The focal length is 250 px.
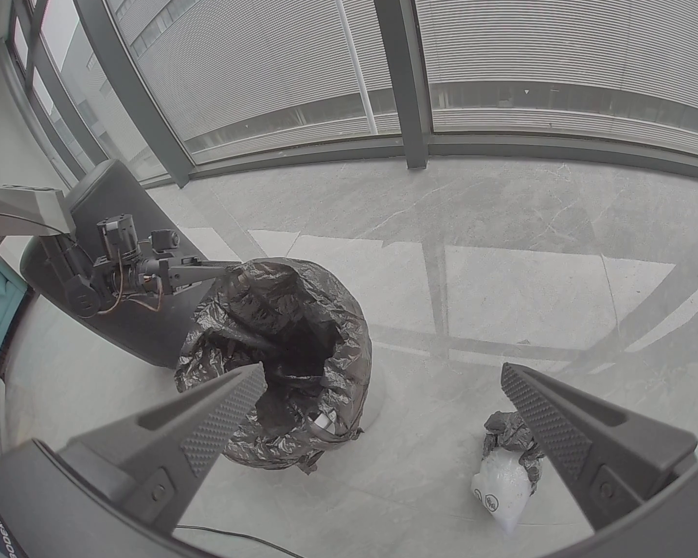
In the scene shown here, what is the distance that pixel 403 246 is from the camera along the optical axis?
59.8 cm

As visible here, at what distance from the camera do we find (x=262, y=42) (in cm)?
66.2

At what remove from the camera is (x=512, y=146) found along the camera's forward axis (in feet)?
2.068

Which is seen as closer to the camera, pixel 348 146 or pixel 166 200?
pixel 348 146

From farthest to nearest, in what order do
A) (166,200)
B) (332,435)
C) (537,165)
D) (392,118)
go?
(166,200), (392,118), (537,165), (332,435)

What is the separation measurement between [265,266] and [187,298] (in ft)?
1.121

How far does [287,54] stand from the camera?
2.247 feet

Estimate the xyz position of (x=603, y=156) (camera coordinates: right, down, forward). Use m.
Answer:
(0.805, -0.364, 0.492)

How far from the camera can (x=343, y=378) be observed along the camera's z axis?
0.218 metres

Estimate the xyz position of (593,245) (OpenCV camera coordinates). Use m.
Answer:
(0.554, -0.059, 0.413)

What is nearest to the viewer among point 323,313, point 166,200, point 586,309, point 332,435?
point 332,435

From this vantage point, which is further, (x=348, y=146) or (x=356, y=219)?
(x=348, y=146)

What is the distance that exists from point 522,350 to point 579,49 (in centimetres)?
82.8

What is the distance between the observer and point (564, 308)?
380 mm

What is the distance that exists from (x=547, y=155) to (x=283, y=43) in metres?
0.995

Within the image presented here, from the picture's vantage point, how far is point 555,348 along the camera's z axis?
355 mm

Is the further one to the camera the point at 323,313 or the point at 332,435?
the point at 323,313

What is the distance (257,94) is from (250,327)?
1.012 m

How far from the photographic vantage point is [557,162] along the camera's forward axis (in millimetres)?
579

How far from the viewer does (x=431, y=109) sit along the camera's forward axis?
27.63 inches

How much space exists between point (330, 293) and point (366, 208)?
519 millimetres

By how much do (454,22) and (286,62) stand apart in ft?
1.987

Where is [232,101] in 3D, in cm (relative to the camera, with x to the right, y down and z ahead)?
(-56.2, -78.5, 93.7)
